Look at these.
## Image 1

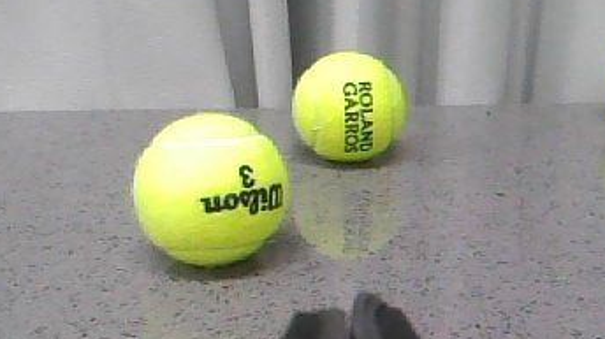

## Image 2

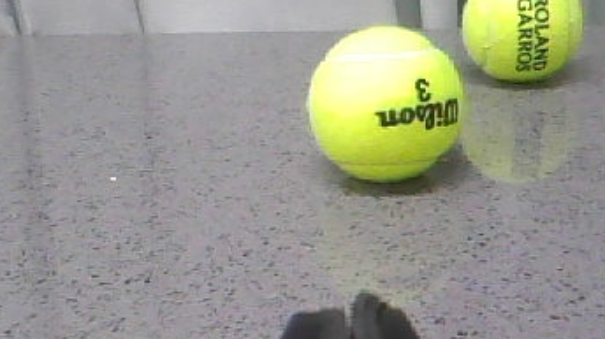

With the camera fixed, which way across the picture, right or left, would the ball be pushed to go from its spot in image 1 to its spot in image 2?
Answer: right
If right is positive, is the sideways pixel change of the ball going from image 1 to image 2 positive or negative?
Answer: positive
